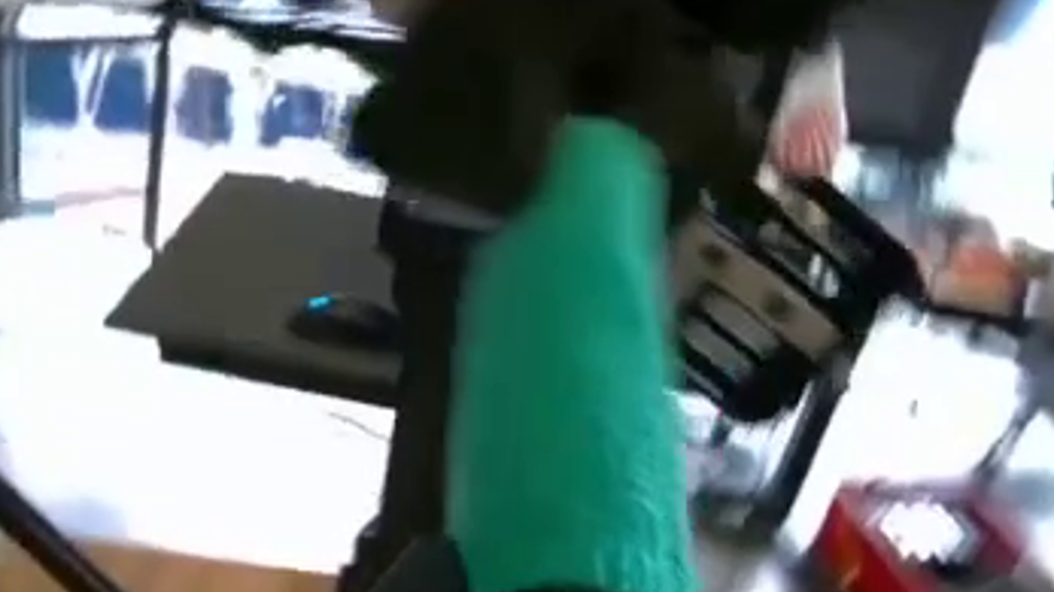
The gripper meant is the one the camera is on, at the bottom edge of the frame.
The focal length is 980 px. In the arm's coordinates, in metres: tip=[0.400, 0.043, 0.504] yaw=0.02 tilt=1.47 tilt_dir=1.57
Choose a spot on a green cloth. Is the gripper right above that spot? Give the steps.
Green cloth: at (569, 499)
Going straight down, the gripper lands at: (483, 577)
Error right in the picture ≈ 0.004 m
Error up in the picture ≈ -0.011 m (measured parallel to the ground, though from here the point appears above the landing spot)
Picture right, in the arm's axes = (cos(yaw), sin(yaw)) = (cos(0.02), sin(0.02)) = (1.000, 0.020)
Picture up, in the arm's axes = (-sin(yaw), cos(yaw)) = (-0.020, 1.000)
Move = error right × picture right + error up × picture up = 0.004 × (1.000, 0.020) + (-0.011) × (-0.020, 1.000) = (0.004, -0.011) m
New position = tip + move = (0.400, 0.043) + (0.004, -0.011) = (0.404, 0.032) m
Distance to move = √(0.004² + (-0.011)²) = 0.012 m
Lined up (within 0.02 m)? 0.012 < 0.02, so yes
